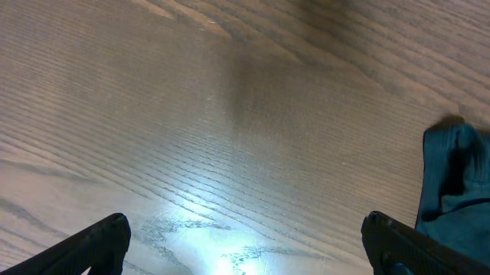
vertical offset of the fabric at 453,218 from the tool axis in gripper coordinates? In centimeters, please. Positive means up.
-11.4
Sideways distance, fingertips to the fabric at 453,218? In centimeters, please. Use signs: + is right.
21.2
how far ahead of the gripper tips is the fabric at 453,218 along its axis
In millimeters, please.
120
